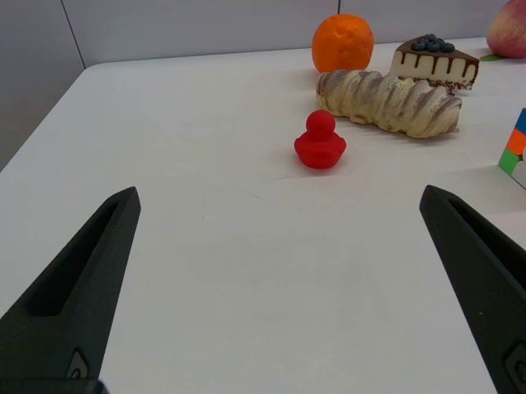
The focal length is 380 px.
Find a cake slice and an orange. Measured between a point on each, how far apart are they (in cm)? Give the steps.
Cake slice: pixel (428, 59), depth ≈ 42.6 cm
Orange: pixel (342, 45), depth ≈ 43.7 cm
Offset in the image plane ≈ 9.8 cm
Depth offset = 43.7 - 42.6 = 1.1 cm
Total distance = sqrt(offset in the image plane^2 + depth offset^2) = sqrt(9.8^2 + 1.1^2) = 9.9 cm
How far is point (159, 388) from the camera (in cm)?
19.7
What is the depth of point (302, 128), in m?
0.394
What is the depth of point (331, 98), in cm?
39.6
